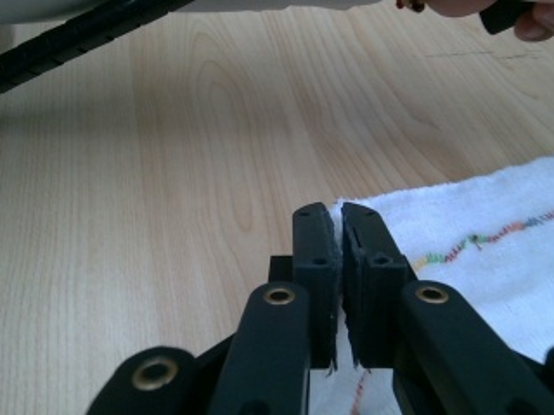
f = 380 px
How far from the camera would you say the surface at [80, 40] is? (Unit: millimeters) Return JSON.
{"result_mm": 164}

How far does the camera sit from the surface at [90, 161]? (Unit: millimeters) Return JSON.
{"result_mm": 191}

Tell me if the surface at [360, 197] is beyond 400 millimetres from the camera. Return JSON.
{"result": false}

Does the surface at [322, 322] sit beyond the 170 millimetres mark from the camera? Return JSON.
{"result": false}

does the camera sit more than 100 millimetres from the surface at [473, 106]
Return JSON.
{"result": true}

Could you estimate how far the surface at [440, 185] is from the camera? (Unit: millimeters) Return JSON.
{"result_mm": 203}

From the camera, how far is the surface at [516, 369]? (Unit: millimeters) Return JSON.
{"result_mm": 50}

